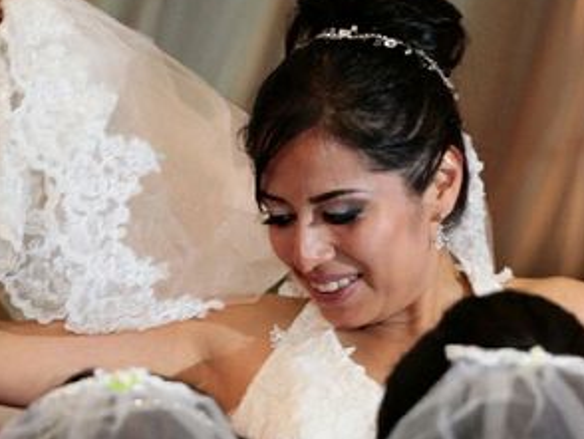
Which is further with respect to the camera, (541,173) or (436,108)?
(541,173)

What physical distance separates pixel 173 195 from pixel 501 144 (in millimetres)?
3218

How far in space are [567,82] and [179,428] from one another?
164 inches

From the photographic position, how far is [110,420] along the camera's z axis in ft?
5.74

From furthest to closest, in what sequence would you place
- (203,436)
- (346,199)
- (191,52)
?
(191,52)
(346,199)
(203,436)

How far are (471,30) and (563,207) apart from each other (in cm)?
85

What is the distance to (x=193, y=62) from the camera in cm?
528

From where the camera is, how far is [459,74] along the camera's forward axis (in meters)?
5.73

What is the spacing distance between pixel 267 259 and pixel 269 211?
1.26 feet

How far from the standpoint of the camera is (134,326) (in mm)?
2701

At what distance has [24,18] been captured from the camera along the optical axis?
8.60 feet

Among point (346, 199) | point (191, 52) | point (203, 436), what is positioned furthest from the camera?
point (191, 52)

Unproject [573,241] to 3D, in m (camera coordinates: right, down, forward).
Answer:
(0.84, 0.06, 6.34)

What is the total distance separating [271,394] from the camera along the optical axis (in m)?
2.65

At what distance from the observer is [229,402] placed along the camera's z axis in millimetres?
2715

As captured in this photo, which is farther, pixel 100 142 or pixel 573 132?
pixel 573 132

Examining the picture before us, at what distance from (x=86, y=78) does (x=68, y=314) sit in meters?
0.30

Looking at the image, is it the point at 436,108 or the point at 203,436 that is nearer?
the point at 203,436

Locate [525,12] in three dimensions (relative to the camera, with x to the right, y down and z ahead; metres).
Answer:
(0.61, -0.54, 5.61)

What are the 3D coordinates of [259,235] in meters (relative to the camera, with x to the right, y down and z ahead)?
(-0.04, 0.02, 2.90)

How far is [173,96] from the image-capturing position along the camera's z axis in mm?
2867

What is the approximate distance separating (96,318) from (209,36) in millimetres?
2672

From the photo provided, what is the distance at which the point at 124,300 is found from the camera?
2719mm
